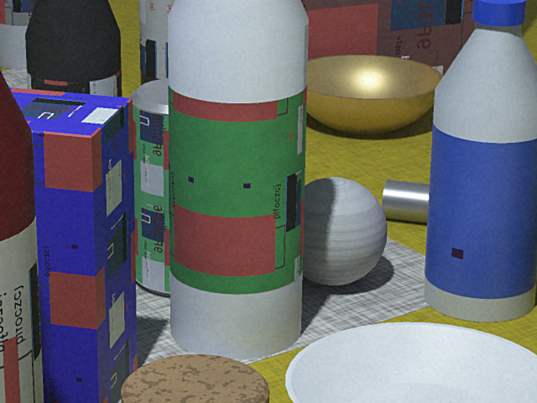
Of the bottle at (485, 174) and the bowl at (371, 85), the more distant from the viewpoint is the bowl.
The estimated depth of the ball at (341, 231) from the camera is 36.6 inches.
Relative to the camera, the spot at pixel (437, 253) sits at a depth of 36.4 inches.
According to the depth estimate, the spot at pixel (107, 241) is 30.7 inches from the camera.
